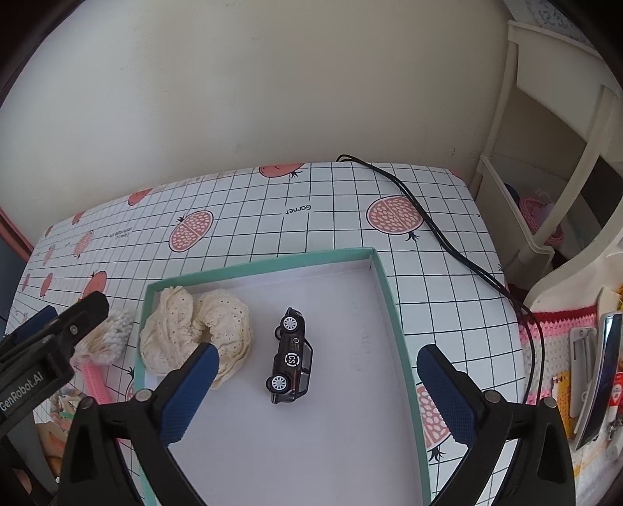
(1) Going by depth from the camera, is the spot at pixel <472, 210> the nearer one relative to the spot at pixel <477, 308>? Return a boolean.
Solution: False
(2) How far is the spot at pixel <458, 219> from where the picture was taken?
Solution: 9.8 in.
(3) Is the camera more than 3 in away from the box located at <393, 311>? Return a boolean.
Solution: True
